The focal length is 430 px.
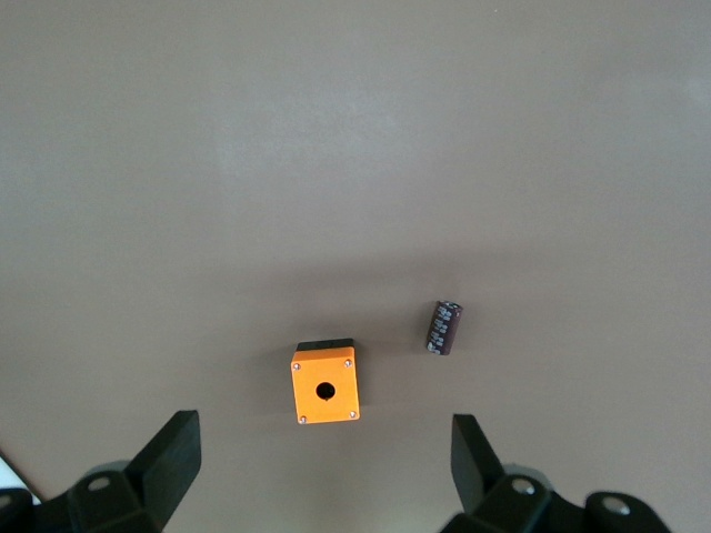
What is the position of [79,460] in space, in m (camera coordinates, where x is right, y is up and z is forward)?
(-0.375, -0.258, 0.572)

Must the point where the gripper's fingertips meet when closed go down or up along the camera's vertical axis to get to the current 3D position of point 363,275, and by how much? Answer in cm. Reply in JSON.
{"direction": "up", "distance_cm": 5.0}

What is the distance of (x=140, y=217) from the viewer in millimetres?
511

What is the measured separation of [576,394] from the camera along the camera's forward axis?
1.859 feet

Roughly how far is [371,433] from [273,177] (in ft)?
1.163

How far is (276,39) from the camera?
0.475 m

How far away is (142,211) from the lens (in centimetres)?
50.9

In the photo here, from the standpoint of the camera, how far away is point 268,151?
499 millimetres

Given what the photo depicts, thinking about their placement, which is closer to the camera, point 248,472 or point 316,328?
point 316,328

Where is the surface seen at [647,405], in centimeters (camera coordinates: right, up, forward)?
(38.8, -18.5, 57.2)

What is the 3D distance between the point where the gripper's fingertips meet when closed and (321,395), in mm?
346

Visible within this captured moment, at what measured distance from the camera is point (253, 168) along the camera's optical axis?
1.648 ft

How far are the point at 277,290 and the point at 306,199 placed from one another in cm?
11.8

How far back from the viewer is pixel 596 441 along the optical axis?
581 millimetres

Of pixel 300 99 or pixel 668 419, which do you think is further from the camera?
pixel 668 419

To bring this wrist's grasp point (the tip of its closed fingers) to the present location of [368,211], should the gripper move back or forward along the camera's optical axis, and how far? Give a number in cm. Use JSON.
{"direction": "forward", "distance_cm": 35.1}

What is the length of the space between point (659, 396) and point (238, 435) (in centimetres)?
56.5

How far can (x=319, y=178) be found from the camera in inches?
19.92

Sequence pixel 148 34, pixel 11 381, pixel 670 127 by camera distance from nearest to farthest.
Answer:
pixel 148 34 → pixel 670 127 → pixel 11 381

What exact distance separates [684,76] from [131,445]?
0.824m

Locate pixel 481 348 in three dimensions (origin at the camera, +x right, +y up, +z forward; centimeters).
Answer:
(15.8, -10.3, 55.1)

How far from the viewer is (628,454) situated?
1.923ft

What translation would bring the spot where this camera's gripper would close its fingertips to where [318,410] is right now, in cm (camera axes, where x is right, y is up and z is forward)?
(-3.6, -10.5, 33.4)

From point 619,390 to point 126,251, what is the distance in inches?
25.85

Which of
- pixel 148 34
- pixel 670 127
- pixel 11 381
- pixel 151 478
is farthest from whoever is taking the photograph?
pixel 11 381

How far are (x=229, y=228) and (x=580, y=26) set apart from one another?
46.4cm

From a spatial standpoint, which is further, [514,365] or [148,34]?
[514,365]
